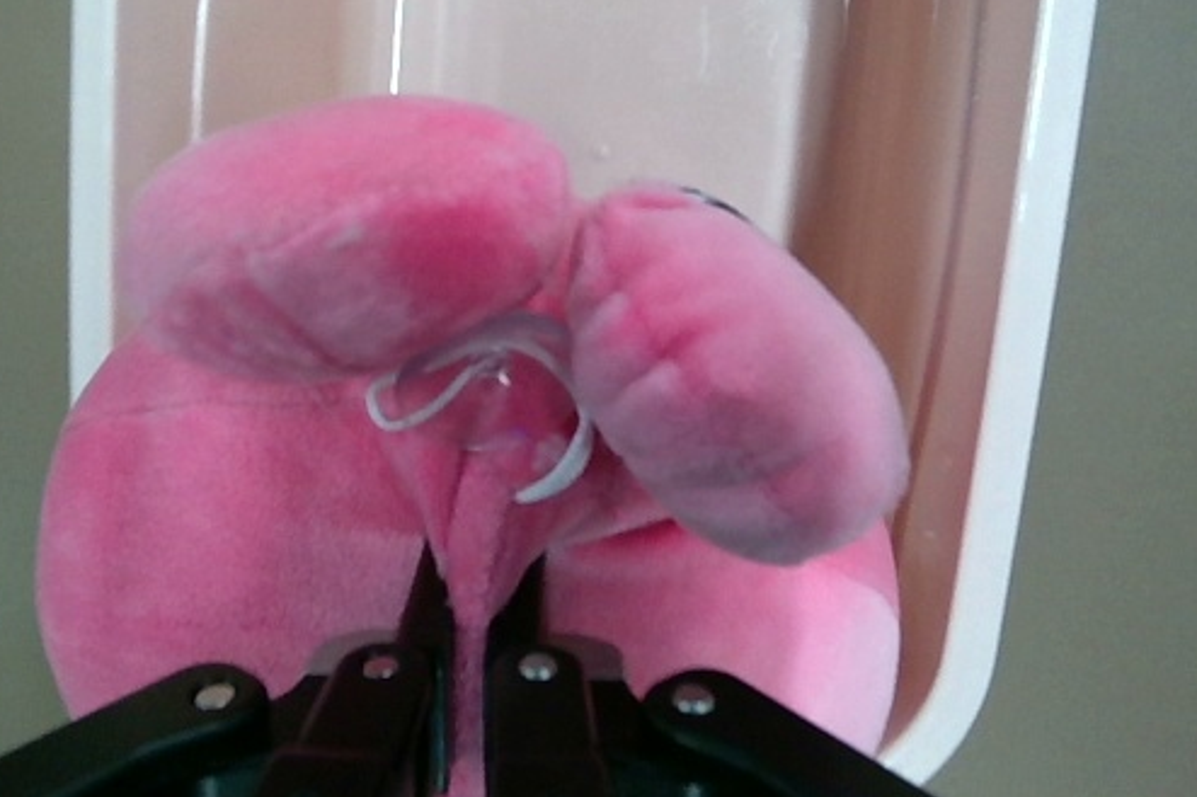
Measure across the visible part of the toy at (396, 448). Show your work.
Actual span ≈ 14.1 cm
Edges: (110, 356), (894, 609)
Apparent span = √((894 - 110)² + (609 - 356)²) = 824 px
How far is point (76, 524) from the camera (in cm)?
14.8
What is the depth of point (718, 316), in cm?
12.4
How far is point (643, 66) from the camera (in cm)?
34.6
